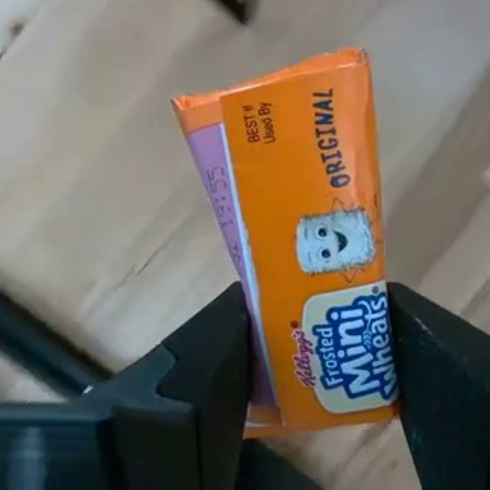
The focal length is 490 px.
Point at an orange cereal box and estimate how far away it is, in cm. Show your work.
Pixel: (281, 132)
Edges: (269, 75), (348, 421)
Span in pixels = √((348 − 269)² + (421 − 75)²) = 355 px
Actual span ≈ 6.5 cm
Distance from the camera = focal length × actual span / span in pixels = 490 × 6.5 / 355 = 9.0 cm
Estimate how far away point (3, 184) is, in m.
0.263
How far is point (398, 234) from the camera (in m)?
0.288
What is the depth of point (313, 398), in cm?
9.1
